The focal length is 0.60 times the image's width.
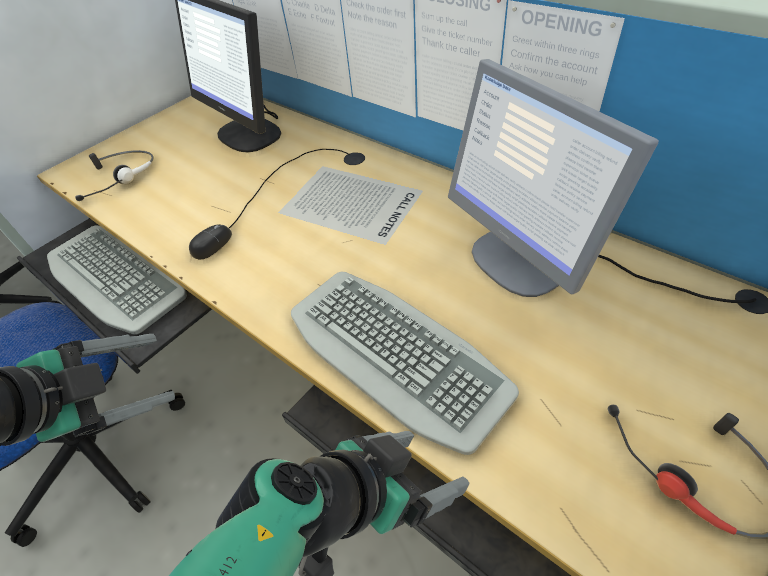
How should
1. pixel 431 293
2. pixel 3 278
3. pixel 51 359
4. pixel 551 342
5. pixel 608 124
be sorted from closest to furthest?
pixel 51 359 → pixel 608 124 → pixel 551 342 → pixel 431 293 → pixel 3 278

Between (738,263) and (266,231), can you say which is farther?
(266,231)

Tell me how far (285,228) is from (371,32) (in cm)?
50.2

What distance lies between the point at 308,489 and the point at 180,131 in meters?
1.41

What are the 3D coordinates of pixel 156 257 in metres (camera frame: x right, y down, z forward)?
(-0.524, -0.070, 1.085)

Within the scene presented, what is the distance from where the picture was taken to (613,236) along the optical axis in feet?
3.35

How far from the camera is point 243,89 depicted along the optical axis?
1.20 metres

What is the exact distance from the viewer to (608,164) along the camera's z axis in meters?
0.68

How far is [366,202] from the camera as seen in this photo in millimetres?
1160

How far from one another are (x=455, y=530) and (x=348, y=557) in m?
0.70

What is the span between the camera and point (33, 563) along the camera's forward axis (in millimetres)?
1370

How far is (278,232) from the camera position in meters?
1.11

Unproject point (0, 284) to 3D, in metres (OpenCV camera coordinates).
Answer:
(-1.641, -0.015, 2.015)

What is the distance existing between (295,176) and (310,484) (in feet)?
3.38

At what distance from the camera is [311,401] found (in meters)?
0.93

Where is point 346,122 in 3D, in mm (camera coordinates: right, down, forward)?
(-109, -480, 1366)

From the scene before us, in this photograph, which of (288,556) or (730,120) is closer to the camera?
(288,556)

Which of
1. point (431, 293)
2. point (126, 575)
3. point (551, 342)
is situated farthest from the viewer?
point (126, 575)

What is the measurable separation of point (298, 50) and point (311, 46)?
6.0 centimetres

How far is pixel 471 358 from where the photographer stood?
827mm

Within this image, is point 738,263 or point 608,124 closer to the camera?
point 608,124

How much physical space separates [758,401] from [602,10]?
0.69 metres

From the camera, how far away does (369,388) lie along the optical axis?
0.80m
